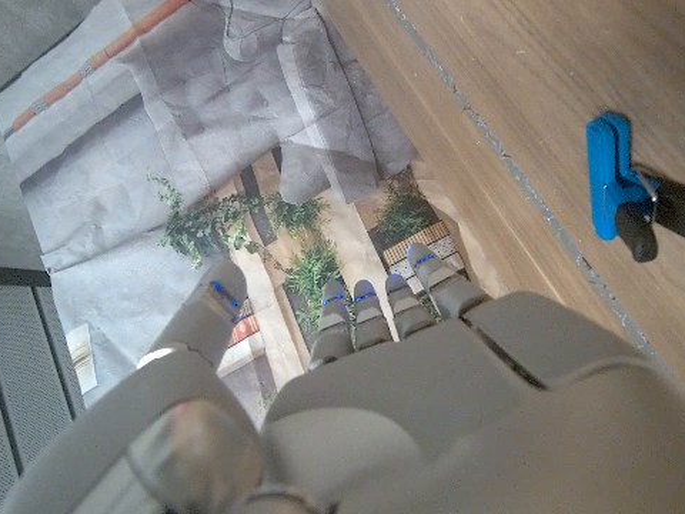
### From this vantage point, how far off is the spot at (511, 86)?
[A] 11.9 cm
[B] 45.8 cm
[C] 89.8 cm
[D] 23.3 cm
[D] 23.3 cm

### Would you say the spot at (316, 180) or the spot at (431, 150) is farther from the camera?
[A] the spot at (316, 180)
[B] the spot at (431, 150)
[A] the spot at (316, 180)

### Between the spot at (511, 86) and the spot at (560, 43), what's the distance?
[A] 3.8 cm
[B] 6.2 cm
[B] 6.2 cm

